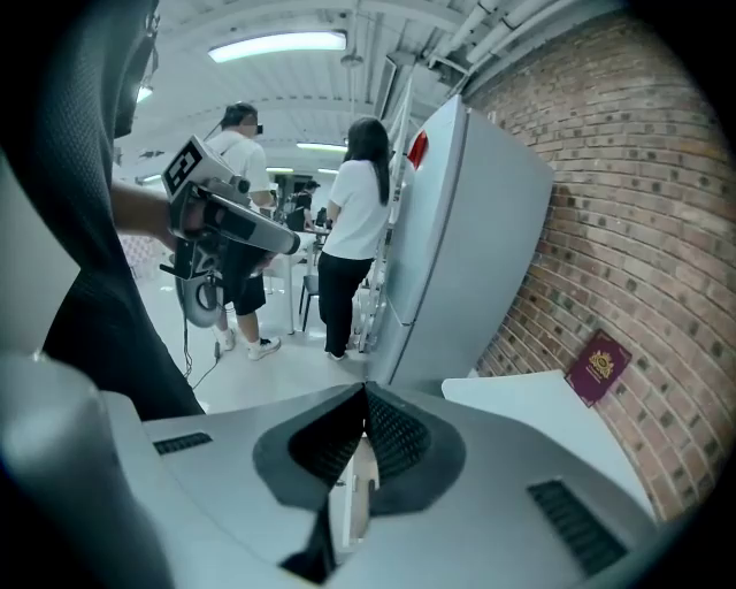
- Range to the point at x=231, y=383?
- 91.1 centimetres.
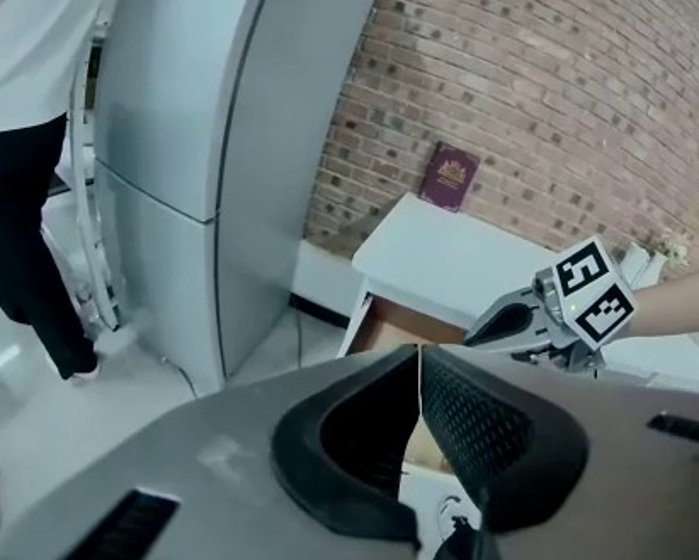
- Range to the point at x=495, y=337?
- 27.3 centimetres.
